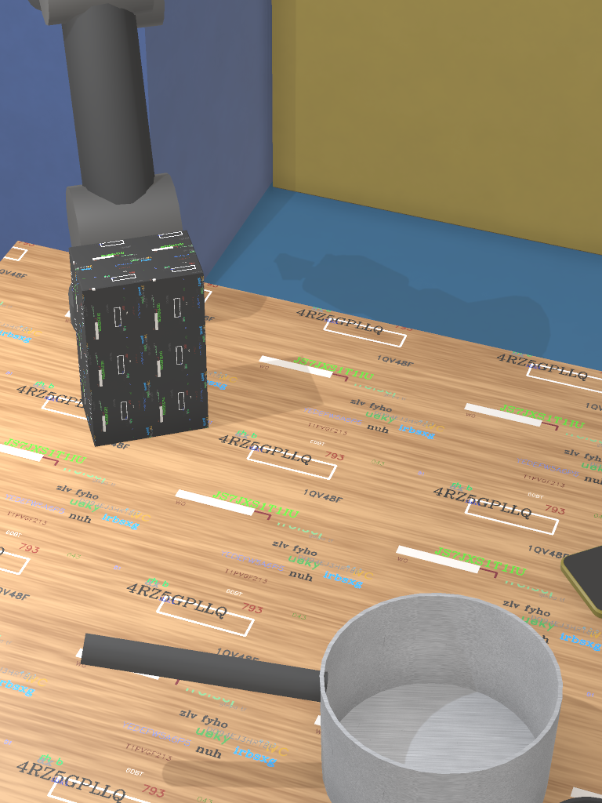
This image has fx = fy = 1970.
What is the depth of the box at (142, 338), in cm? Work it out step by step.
Real size ≈ 18.0 cm
Opposite edges: (134, 238), (151, 437)
Size in pixels = √((151 - 134)² + (437 - 238)²) = 200 px
Depth = focal length · real size / size in pixels = 1970 · 18.0 / 200 = 177.3 cm
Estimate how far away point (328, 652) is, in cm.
139.8
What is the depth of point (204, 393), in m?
1.708
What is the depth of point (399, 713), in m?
1.474
